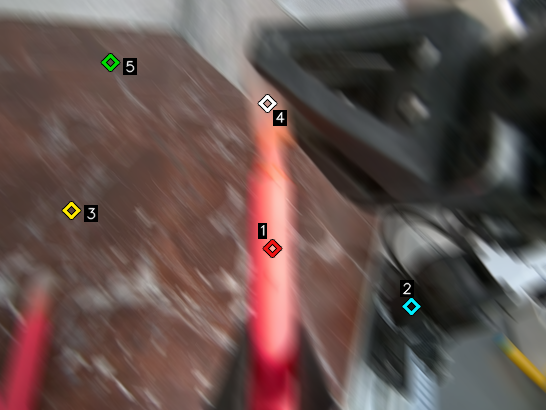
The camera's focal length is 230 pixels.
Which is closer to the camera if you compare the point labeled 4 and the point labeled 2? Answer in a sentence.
Pretty sure it's the point labeled 4.
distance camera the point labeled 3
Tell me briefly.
Roughly 9.6 inches.
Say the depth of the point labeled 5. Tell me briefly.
Around 16.2 inches.
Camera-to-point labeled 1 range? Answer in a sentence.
The point labeled 1 sits about 3.1 inches away.
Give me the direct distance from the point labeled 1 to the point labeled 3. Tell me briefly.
~10.6 inches
